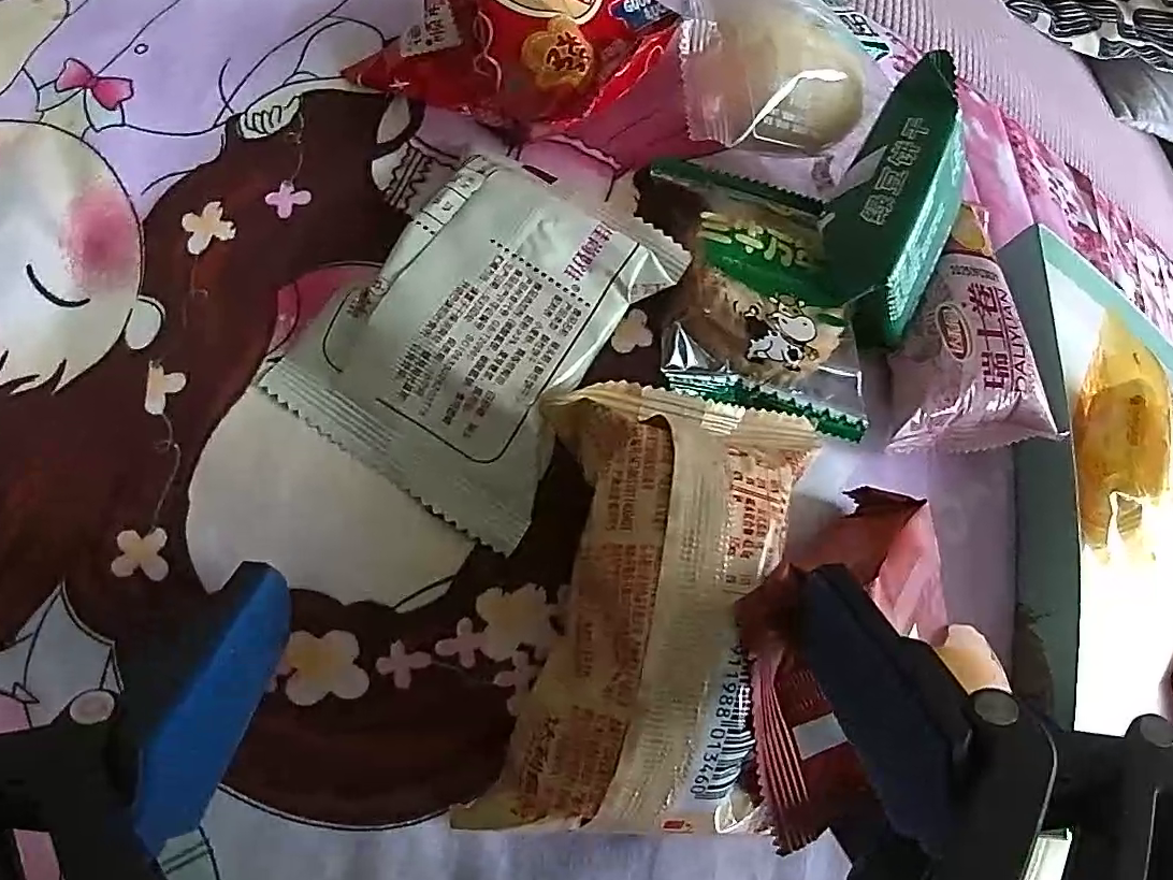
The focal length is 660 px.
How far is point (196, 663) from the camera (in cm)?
7.6
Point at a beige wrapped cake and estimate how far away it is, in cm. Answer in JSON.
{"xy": [670, 605], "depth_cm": 10.4}
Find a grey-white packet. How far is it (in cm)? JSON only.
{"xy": [476, 337], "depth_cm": 13.7}
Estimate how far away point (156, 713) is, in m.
0.065
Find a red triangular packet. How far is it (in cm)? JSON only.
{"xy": [540, 38], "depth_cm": 13.6}
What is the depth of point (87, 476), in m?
0.116
